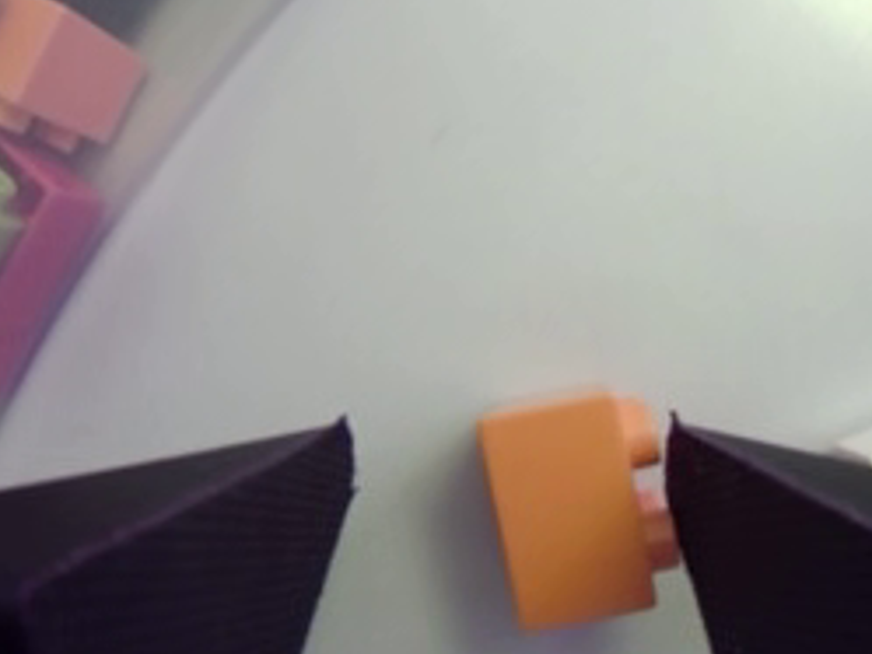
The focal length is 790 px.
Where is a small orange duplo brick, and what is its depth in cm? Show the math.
Pixel: (565, 445)
Endpoints: (497, 525), (651, 493)
Span in pixels = sqrt((651 - 497)^2 + (525 - 493)^2) = 157 px
Physical span: about 2.4 cm
Distance from the camera = focal length * physical span / span in pixels = 790 * 2.4 / 157 = 12.1 cm
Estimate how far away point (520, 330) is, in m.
0.136
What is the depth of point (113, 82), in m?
0.138
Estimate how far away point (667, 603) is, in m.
0.128
